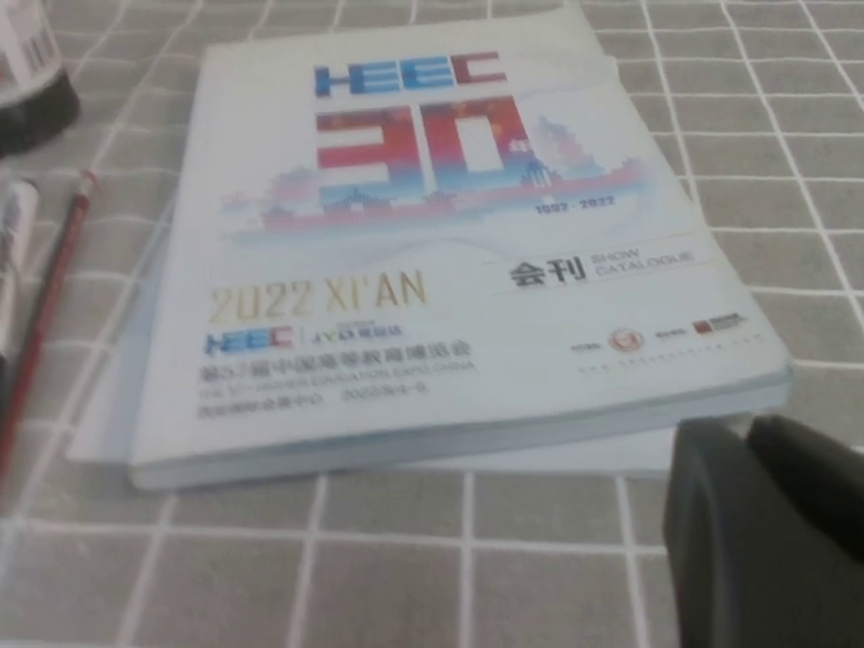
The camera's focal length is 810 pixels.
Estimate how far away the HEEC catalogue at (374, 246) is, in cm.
31.9
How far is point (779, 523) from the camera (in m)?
0.09
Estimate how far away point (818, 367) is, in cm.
29.0
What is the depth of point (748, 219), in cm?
35.2
